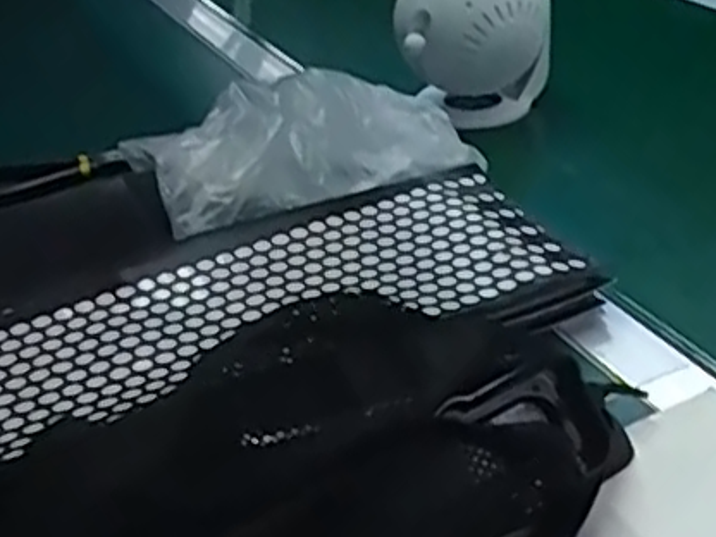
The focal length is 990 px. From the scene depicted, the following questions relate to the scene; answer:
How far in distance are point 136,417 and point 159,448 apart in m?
0.02

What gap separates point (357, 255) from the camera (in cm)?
54.8

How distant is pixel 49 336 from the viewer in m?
0.50

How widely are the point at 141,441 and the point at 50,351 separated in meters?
0.10

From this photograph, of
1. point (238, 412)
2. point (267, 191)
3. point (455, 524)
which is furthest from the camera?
point (267, 191)

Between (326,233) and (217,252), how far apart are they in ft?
0.20

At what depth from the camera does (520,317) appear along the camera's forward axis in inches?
20.00

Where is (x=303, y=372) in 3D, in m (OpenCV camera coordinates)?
(-0.023, 0.044, 0.417)

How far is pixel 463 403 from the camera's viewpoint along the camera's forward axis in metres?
0.40

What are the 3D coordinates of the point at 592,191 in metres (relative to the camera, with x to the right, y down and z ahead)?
(0.147, -0.048, 0.621)

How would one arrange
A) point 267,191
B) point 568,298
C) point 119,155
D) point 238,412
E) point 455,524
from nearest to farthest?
point 455,524
point 238,412
point 568,298
point 267,191
point 119,155

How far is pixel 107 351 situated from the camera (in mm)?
486

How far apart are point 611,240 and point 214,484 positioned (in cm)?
30.7

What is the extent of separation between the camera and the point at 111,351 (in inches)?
19.13

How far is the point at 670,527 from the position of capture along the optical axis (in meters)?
0.40

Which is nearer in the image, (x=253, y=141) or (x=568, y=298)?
(x=568, y=298)

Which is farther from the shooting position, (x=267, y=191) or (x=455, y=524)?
(x=267, y=191)

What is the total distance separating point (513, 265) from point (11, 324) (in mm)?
263

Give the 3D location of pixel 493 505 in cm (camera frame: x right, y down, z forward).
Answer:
(5.3, 9.3, 38.9)

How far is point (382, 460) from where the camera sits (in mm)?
381

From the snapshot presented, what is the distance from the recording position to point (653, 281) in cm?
54.1

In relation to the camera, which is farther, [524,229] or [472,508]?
[524,229]

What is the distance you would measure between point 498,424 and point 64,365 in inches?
8.46
